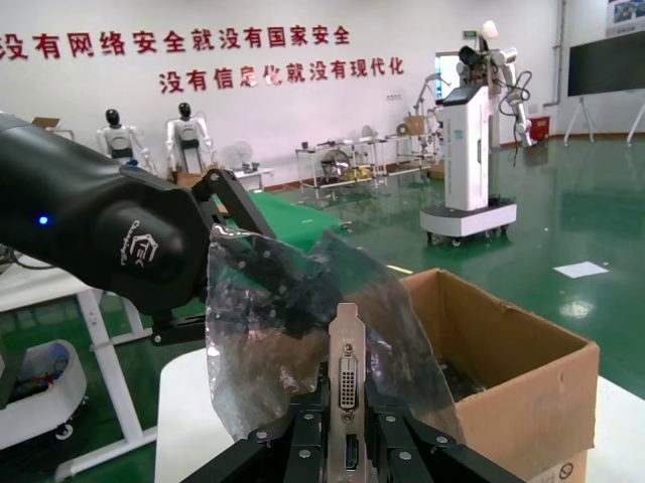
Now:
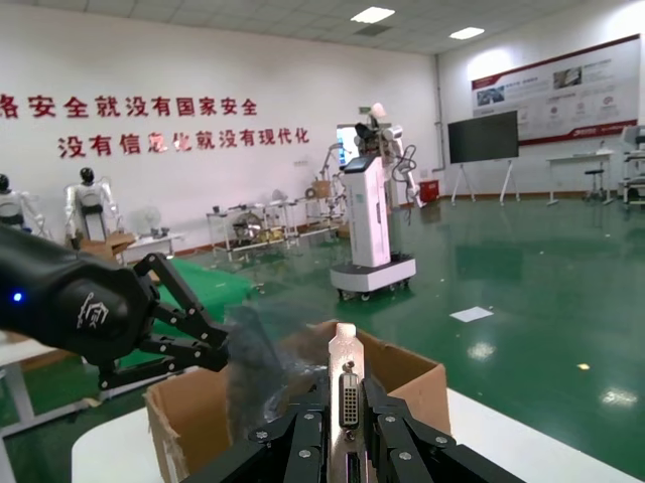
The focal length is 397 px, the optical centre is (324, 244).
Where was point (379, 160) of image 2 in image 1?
[485, 90]
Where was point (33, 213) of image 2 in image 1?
[140, 147]
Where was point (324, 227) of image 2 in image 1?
[414, 167]
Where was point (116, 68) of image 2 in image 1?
out of view
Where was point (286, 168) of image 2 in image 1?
[378, 102]
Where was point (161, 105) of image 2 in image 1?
[253, 36]
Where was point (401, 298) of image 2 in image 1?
[497, 246]
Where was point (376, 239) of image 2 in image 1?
[474, 181]
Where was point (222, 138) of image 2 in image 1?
[312, 70]
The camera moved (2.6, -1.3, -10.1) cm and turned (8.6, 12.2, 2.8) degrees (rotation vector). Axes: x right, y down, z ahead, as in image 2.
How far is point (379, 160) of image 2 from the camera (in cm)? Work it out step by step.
Same point in image 1: (485, 90)
Lens distortion: small
Corrected for the turn = (485, 90) rotated by (-8.6, -12.2, -2.8) degrees = (383, 157)
Shift in x = 383 - 379 = 4 px, too small to triangulate
Depth ~ 326.7 cm
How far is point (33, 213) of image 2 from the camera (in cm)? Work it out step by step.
Same point in image 1: (140, 147)
Lens distortion: small
Corrected for the turn = (140, 147) rotated by (-8.6, -12.2, -2.8) degrees = (27, 212)
Shift in x = 27 - 33 = -6 px, too small to triangulate
Depth ~ 450.8 cm
